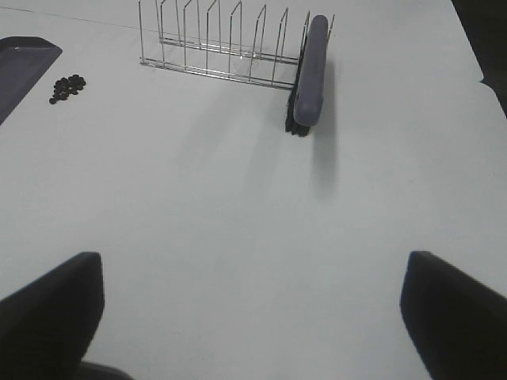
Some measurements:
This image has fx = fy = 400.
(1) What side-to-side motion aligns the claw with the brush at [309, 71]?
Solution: Something like 0.069 m to the right.
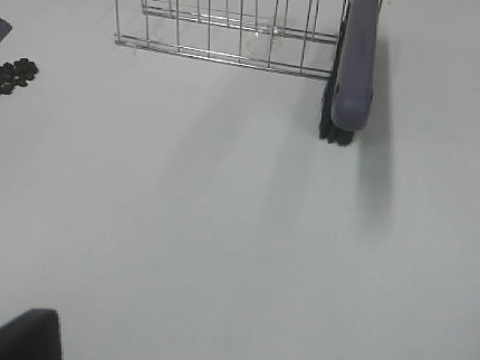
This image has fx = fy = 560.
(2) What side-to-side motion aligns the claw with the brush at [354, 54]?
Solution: Something like 0.071 m to the right.
